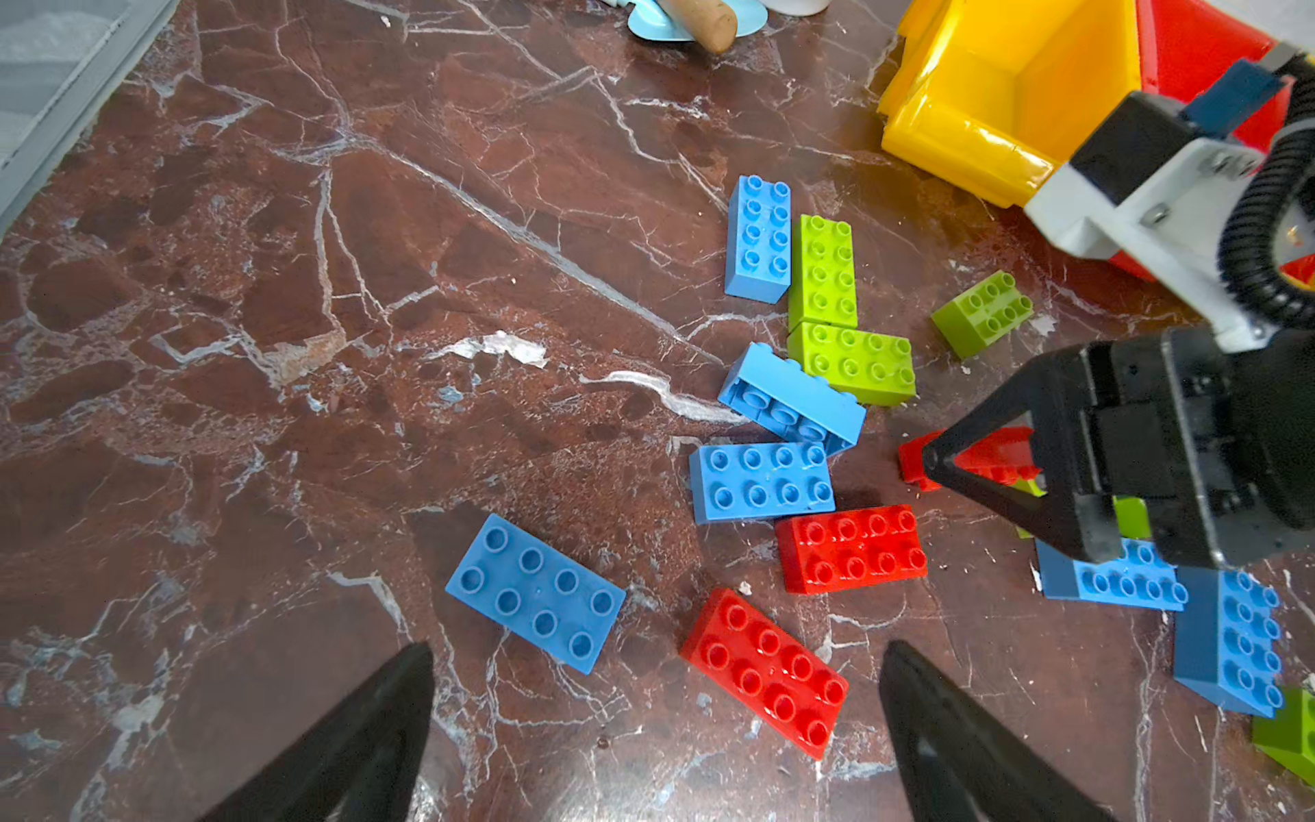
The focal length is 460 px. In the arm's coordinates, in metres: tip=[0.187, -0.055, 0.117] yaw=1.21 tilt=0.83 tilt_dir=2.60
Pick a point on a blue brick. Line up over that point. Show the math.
Blue brick: pixel (531, 589)
Going straight down, the gripper lands at: (602, 633)
Error right in the image: about -0.028 m
Error up in the image: about 0.015 m
Image right, in the arm's axes = (cos(yaw), sin(yaw)) = (cos(1.21), sin(1.21)) = (0.353, 0.936)
Image up, in the arm's axes = (-sin(yaw), cos(yaw)) = (-0.936, 0.353)
Move = error right * image right + error up * image up = -0.028 * (0.353, 0.936) + 0.015 * (-0.936, 0.353) = (-0.024, -0.021) m
Goal = tip + move = (0.187, -0.055) + (-0.024, -0.021) = (0.163, -0.076) m
Length of the move = sqrt((-0.024)^2 + (-0.021)^2) = 0.032 m
Lined up before the move (within 0.02 m)? 0.032 >= 0.02, so no
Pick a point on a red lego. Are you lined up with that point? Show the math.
Red lego: pixel (764, 669)
Going straight down, the gripper lands at: (602, 633)
Error right in the image: about 0.068 m
Error up in the image: about -0.015 m
Image right, in the arm's axes = (cos(yaw), sin(yaw)) = (cos(1.21), sin(1.21)) = (0.353, 0.936)
Image up, in the arm's axes = (-sin(yaw), cos(yaw)) = (-0.936, 0.353)
Move = error right * image right + error up * image up = 0.068 * (0.353, 0.936) + (-0.015) * (-0.936, 0.353) = (0.038, 0.058) m
Goal = tip + move = (0.187, -0.055) + (0.038, 0.058) = (0.225, 0.003) m
Length of the move = sqrt(0.038^2 + 0.058^2) = 0.069 m
Lined up (within 0.02 m)? 0.069 >= 0.02, so no
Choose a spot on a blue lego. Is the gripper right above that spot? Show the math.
Blue lego: pixel (769, 481)
Going straight down, the gripper lands at: (602, 633)
Error right in the image: about 0.076 m
Error up in the image: about 0.060 m
Image right, in the arm's axes = (cos(yaw), sin(yaw)) = (cos(1.21), sin(1.21)) = (0.353, 0.936)
Image up, in the arm's axes = (-sin(yaw), cos(yaw)) = (-0.936, 0.353)
Move = error right * image right + error up * image up = 0.076 * (0.353, 0.936) + 0.060 * (-0.936, 0.353) = (-0.029, 0.092) m
Goal = tip + move = (0.187, -0.055) + (-0.029, 0.092) = (0.158, 0.037) m
Length of the move = sqrt((-0.029)^2 + 0.092^2) = 0.096 m
Lined up (within 0.02 m)? 0.096 >= 0.02, so no
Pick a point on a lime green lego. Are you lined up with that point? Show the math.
Lime green lego: pixel (988, 309)
Going straight down, the gripper lands at: (602, 633)
Error right in the image: about 0.224 m
Error up in the image: about 0.160 m
Image right, in the arm's axes = (cos(yaw), sin(yaw)) = (cos(1.21), sin(1.21)) = (0.353, 0.936)
Image up, in the arm's axes = (-sin(yaw), cos(yaw)) = (-0.936, 0.353)
Move = error right * image right + error up * image up = 0.224 * (0.353, 0.936) + 0.160 * (-0.936, 0.353) = (-0.071, 0.266) m
Goal = tip + move = (0.187, -0.055) + (-0.071, 0.266) = (0.116, 0.211) m
Length of the move = sqrt((-0.071)^2 + 0.266^2) = 0.275 m
Lined up (within 0.02 m)? 0.275 >= 0.02, so no
